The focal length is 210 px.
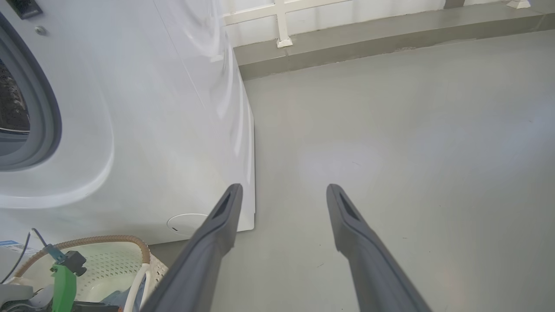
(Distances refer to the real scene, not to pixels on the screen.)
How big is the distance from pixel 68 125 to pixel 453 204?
0.67 meters

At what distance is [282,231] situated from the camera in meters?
0.47

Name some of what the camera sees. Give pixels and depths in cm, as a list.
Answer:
- washing machine (173,108): 22.7 cm

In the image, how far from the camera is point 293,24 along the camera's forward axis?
96.4 cm

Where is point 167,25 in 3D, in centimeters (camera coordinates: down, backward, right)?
(-13.3, -20.9, -11.5)

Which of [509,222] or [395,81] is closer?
[509,222]

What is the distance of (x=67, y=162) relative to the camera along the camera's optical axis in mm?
294

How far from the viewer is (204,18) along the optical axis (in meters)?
0.34

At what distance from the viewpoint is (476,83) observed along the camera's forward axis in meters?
0.68

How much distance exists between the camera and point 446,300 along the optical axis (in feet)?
1.10

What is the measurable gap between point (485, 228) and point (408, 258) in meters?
0.17

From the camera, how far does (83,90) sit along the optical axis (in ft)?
0.72

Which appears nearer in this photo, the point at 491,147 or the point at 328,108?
the point at 491,147

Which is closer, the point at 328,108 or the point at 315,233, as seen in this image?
the point at 315,233

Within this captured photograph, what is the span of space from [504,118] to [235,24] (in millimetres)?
995

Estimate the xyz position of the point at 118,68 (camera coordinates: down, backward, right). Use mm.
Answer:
(-82, -190, -151)

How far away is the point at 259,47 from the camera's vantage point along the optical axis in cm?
97.5

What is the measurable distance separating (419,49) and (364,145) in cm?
63.3
